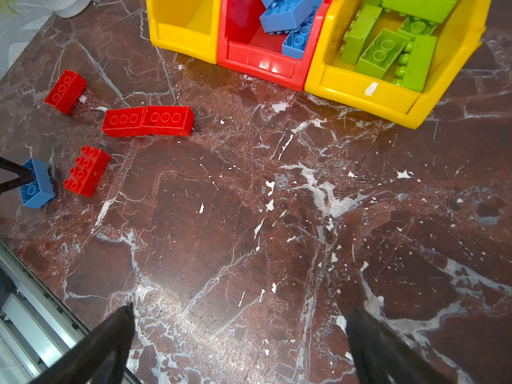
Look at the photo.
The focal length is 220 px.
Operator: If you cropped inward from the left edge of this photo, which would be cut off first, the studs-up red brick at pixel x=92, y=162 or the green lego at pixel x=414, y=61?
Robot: the studs-up red brick
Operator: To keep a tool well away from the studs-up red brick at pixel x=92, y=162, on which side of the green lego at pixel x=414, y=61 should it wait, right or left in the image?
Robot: right
